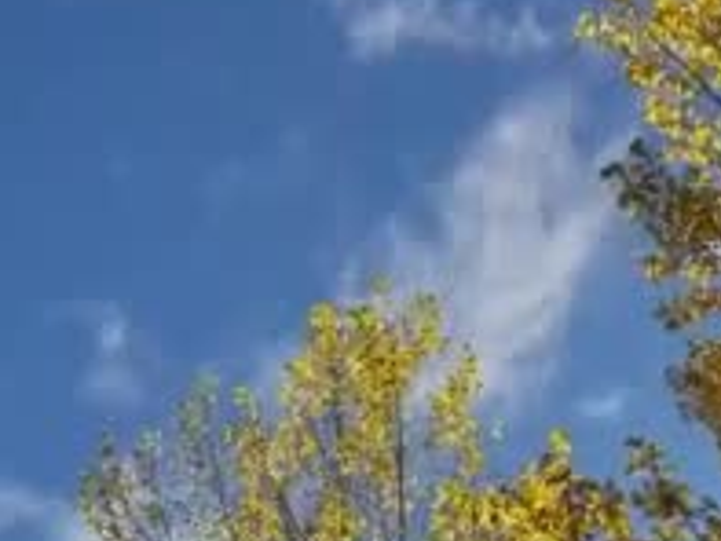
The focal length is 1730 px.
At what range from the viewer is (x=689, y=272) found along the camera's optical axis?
7.11 metres

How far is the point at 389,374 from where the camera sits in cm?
1243

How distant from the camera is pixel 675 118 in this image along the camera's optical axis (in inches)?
294

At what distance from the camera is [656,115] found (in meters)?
7.50

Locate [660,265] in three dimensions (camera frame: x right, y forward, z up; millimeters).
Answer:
(1258, 7202, 20)

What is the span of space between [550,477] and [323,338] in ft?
19.8

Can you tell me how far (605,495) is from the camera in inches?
260

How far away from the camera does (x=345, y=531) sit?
1189cm

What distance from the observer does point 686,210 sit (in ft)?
23.0

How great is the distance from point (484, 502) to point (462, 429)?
17.2ft

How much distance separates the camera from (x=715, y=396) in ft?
23.4

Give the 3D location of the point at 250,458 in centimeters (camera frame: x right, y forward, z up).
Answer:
(-75, 1229, -130)

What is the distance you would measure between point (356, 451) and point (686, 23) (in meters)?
5.31

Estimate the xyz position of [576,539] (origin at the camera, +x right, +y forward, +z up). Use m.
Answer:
(0.82, 6.56, -1.02)

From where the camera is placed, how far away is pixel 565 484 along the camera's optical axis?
6665mm
